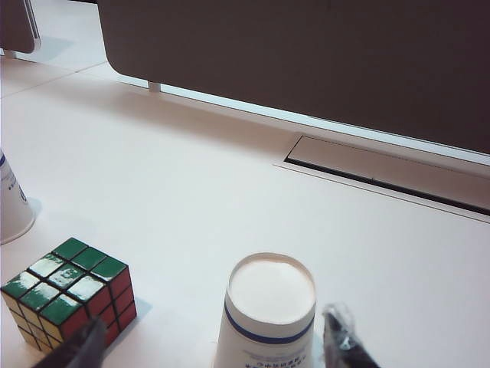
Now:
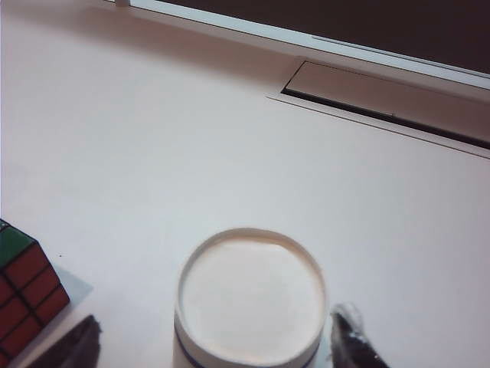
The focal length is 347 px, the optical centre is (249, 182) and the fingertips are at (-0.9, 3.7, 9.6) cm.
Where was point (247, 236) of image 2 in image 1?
[267, 258]
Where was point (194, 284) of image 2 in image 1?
[237, 285]
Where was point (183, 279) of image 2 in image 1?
[230, 281]
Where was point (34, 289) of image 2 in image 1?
[120, 301]
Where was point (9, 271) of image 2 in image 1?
[112, 285]
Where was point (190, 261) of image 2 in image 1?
[233, 271]
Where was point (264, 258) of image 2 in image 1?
[278, 271]
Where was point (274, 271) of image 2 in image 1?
[284, 278]
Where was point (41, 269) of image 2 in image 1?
[126, 287]
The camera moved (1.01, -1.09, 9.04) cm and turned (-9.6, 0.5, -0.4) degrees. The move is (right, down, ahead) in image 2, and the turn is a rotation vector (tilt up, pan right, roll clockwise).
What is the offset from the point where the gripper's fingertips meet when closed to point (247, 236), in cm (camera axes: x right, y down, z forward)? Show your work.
Match in image 1: (267, 258)
Lens distortion: small
Without the rotation = (267, 258) rotated by (9.6, -0.5, 0.4) degrees = (263, 199)
Disparity in y = 199 − 236 = -37 px
Pixels from centre = 199 − 182 = 17 px
Depth = (focal length × move down − pixels from centre × move ahead) / disparity = (347 × (-1.09) − 17 × 9.04) / (-37) = (-378.23 − 153.68) / (-37) = -531.91 / (-37) = 14.4 cm
Right of the camera = (x − centre x) × depth / focal length = (247 − 249) × 14.4 / 347 = -0.1 cm
Down from the camera = (y − centre y) × depth / focal length = (236 − 182) × 14.4 / 347 = 2.2 cm
Offset = (right, down, depth) − fingertips = (-0.1, 2.2, 14.4) − (-0.9, 3.7, 9.6) = (0.8, -1.5, 4.8) cm
Is that point where the fingertips would close? no
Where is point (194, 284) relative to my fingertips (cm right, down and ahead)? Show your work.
Match in image 1: (237, 285)
Lens distortion: small
Without the rotation = (237, 285) rotated by (9.6, -0.5, 0.4) degrees = (234, 224)
Disparity in y = 224 − 284 = -60 px
Pixels from centre = 224 − 182 = 42 px
Depth = (focal length × move down − pixels from centre × move ahead) / disparity = (347 × (-1.09) − 42 × 9.04) / (-60) = (-378.23 − 379.68) / (-60) = -757.91 / (-60) = 12.6 cm
Right of the camera = (x − centre x) × depth / focal length = (194 − 249) × 12.6 / 347 = -2.0 cm
Down from the camera = (y − centre y) × depth / focal length = (284 − 182) × 12.6 / 347 = 3.7 cm
Offset = (right, down, depth) − fingertips = (-2.0, 3.7, 12.6) − (-0.9, 3.7, 9.6) = (-1.1, 0.0, 3.0) cm
Is that point where the fingertips would close? no
